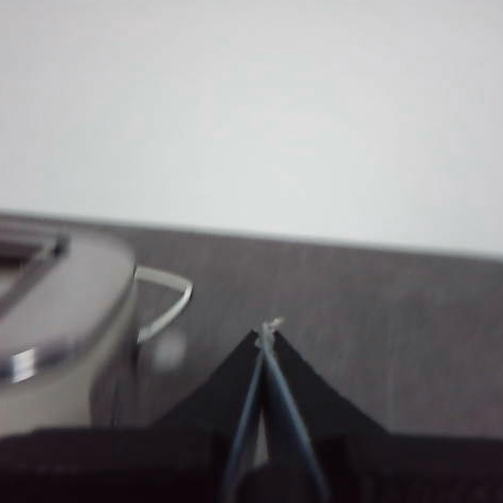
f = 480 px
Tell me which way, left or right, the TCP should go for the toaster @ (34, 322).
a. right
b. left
b. left
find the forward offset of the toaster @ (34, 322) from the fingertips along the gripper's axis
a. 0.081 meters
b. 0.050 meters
a. 0.081 meters
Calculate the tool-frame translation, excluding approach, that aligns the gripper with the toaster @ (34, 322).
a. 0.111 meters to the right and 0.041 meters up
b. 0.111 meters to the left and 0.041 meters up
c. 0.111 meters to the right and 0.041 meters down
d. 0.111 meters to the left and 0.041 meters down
d. 0.111 meters to the left and 0.041 meters down
